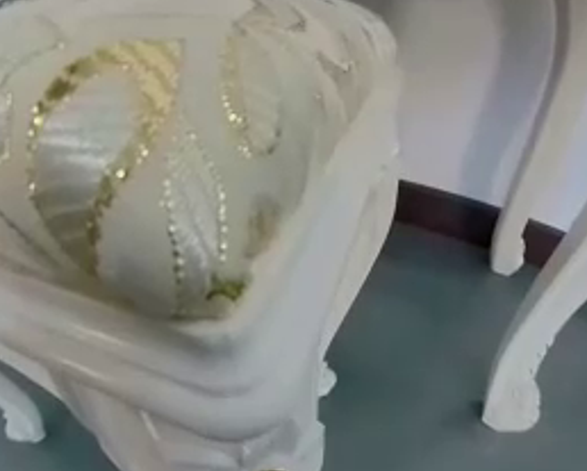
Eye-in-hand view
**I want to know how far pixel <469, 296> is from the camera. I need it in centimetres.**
roughly 62cm

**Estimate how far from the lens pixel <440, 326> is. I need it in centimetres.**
roughly 56cm

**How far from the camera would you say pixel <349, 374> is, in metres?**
roughly 0.47m

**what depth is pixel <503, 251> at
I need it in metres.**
roughly 0.67m

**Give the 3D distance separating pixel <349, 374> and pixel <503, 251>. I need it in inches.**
roughly 17in

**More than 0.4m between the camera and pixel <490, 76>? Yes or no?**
yes

